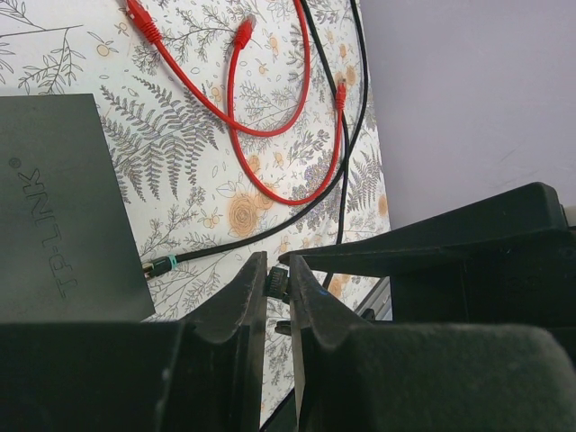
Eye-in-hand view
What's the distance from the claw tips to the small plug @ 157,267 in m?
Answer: Distance is 0.158 m.
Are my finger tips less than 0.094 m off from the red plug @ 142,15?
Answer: no
